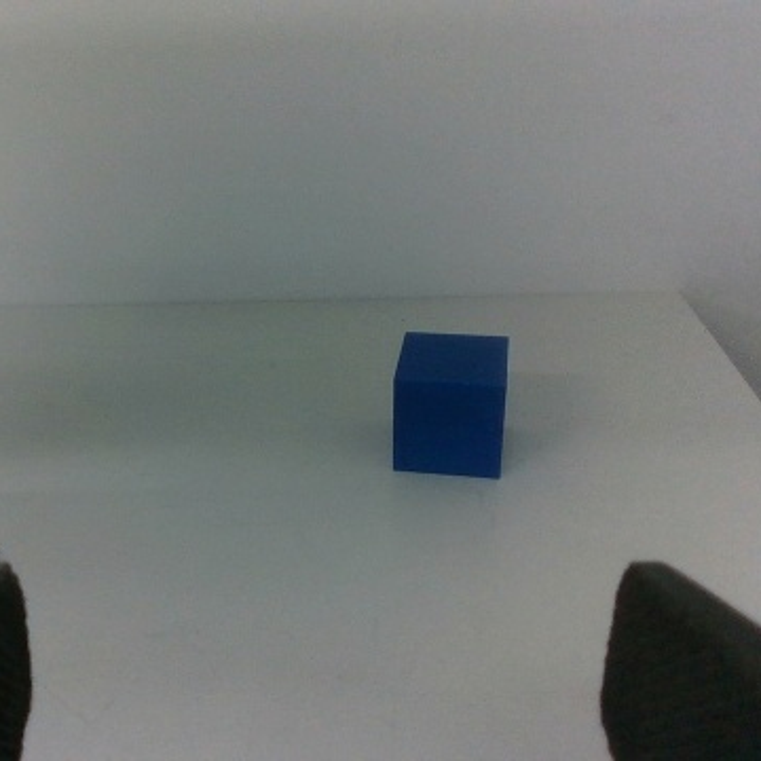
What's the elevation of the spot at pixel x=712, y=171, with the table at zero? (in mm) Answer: 81
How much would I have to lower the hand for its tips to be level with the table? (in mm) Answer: 173
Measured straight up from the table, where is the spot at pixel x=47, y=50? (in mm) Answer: 165
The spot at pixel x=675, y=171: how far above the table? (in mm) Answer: 82
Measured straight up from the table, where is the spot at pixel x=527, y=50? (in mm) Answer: 156
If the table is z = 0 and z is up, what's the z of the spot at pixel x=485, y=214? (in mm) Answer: 56
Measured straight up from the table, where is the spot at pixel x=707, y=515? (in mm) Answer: 0
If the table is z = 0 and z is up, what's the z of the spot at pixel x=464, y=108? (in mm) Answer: 124
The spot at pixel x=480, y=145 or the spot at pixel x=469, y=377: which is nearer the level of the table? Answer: spot at pixel x=469, y=377
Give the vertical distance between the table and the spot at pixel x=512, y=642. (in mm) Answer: 0
